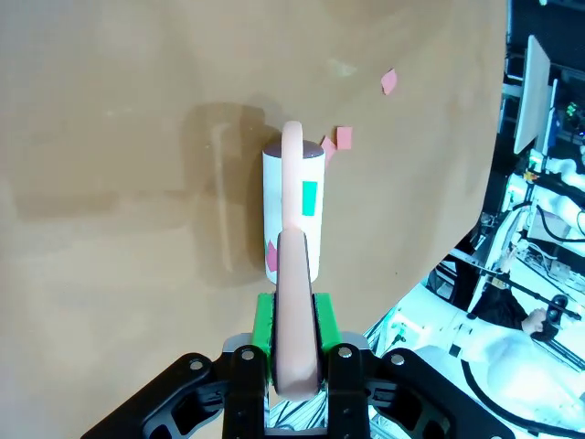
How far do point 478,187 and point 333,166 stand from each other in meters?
0.549

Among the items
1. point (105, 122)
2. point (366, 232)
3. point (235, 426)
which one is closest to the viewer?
point (235, 426)

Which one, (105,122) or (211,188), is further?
(211,188)

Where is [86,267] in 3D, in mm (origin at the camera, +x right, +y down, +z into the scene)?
(-118, 25, 165)

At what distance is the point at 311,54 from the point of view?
0.723 feet

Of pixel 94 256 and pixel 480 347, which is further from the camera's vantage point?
pixel 480 347

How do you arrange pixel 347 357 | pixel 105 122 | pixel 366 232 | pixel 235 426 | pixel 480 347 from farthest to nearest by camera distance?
pixel 480 347, pixel 366 232, pixel 105 122, pixel 347 357, pixel 235 426

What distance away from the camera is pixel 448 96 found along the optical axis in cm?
40.2

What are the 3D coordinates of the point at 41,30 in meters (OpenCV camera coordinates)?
(-0.118, -0.091, 0.103)

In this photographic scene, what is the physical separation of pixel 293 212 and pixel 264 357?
83 millimetres

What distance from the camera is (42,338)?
15.3cm

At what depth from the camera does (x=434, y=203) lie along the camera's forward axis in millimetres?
489

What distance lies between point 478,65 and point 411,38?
0.850 ft

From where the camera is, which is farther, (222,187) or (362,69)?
(362,69)

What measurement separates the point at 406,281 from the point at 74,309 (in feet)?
1.573

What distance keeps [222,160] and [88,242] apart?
0.319ft

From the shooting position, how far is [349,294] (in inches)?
15.48

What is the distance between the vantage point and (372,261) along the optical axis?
40.3 centimetres

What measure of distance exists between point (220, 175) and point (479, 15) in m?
0.511

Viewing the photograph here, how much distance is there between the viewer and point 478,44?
433mm

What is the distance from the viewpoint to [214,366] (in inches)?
4.10

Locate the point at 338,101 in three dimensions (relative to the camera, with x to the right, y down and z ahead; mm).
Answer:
(38, -101, 259)

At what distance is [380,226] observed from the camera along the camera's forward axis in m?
0.385
